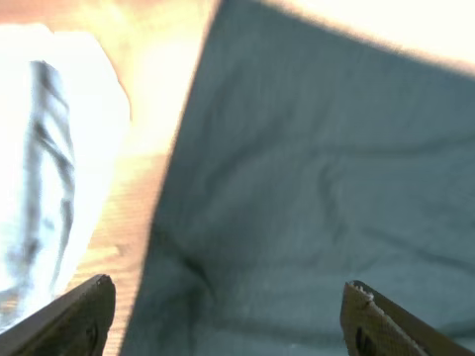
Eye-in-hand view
forward fingertip travel left to the black fabric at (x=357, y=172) - 219 millimeters.
the black fabric left-right offset from the gripper axis - Right: 128 millimeters.
